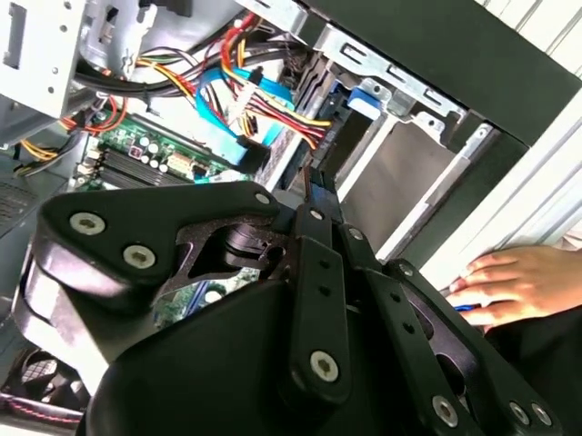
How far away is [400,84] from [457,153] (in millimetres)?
51

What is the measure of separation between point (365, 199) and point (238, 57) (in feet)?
0.539

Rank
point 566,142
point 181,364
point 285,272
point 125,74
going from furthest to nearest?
1. point 566,142
2. point 125,74
3. point 285,272
4. point 181,364

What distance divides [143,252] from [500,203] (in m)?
0.426

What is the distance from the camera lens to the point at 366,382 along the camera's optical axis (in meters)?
0.075

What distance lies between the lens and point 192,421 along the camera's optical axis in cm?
5.4

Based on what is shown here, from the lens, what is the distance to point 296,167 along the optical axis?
8.30 inches

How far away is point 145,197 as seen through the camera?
8.7cm

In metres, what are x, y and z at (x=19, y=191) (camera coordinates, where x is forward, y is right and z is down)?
(0.322, -0.245, -0.023)

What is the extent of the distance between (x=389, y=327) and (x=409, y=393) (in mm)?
17

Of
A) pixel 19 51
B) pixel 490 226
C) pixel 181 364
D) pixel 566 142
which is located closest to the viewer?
pixel 181 364

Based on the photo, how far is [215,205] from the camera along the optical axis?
98 millimetres

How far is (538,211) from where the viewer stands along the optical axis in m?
0.409

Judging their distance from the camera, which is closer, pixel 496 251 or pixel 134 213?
pixel 134 213

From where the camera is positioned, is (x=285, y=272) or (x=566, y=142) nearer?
(x=285, y=272)

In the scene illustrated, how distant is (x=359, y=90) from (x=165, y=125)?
21.9cm

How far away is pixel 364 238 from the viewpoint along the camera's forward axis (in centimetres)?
13.1

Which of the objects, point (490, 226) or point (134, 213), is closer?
point (134, 213)

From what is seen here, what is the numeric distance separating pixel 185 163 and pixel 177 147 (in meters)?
0.018

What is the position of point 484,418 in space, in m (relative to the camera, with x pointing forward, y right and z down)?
(0.083, 0.046, 0.047)

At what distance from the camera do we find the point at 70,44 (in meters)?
0.163

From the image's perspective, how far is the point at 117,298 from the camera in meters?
0.067

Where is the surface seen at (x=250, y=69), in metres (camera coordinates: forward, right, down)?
(0.256, -0.028, -0.105)
